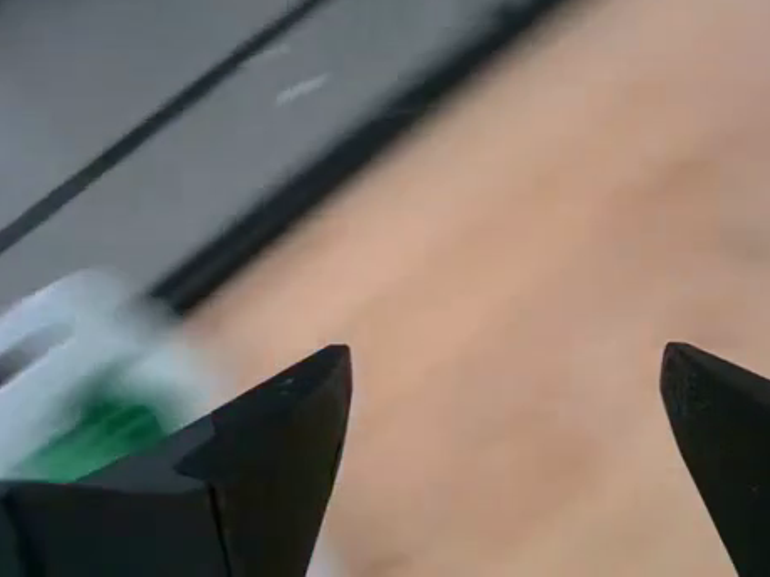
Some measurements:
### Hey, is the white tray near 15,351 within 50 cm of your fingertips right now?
yes

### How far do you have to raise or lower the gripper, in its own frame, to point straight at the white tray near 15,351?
down by 6.7 cm

